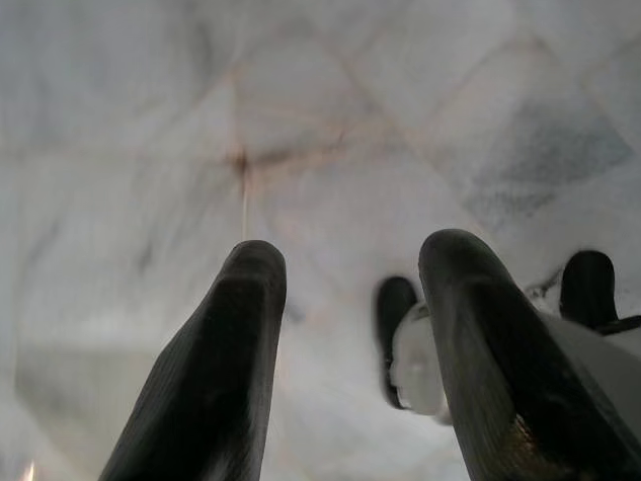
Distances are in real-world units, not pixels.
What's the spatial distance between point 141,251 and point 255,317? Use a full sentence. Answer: The vector from point 141,251 to point 255,317 has a length of 647mm.
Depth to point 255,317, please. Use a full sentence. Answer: By my estimate, point 255,317 is 70mm from the camera.
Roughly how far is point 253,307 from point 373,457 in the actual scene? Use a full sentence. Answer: As the crow flies, point 253,307 to point 373,457 is 663mm.
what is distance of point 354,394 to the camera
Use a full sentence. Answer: The range from the camera to point 354,394 is 637mm.
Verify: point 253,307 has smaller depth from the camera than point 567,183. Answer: Yes
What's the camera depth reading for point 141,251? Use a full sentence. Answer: The camera sees point 141,251 at a depth of 654mm.
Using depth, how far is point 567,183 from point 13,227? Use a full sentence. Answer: The distance separating point 567,183 and point 13,227 is roughly 885mm.
